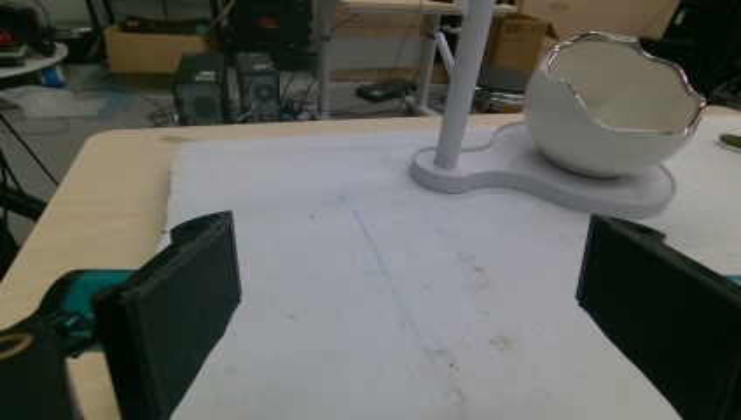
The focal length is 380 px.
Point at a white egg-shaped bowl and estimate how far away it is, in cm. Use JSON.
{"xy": [614, 111], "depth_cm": 36.9}
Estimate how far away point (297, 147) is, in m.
0.358
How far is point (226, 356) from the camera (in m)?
0.178
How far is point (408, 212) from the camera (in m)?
0.287
